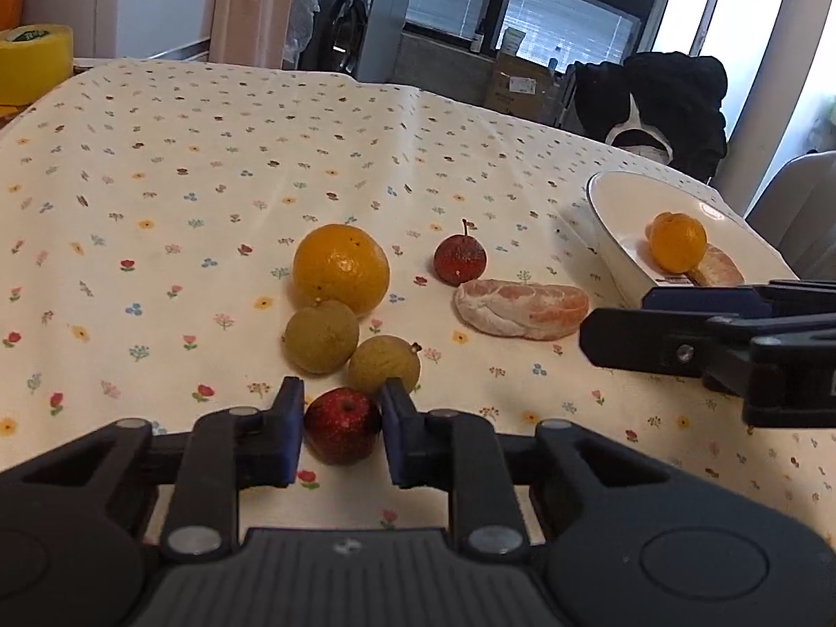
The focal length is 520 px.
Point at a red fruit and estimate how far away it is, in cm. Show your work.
Pixel: (460, 257)
Edge pixels: (440, 279), (478, 241)
Size in pixels = √((478 - 440)² + (279 - 241)²) = 54 px
True size ≈ 2.7 cm
Depth = focal length · true size / size in pixels = 520 · 2.7 / 54 = 26.0 cm
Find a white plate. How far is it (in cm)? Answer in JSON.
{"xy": [625, 201], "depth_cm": 32.6}
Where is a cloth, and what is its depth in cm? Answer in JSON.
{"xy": [103, 269], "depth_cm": 20.8}
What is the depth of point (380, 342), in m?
0.177
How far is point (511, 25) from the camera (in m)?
2.483
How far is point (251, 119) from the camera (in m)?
0.366
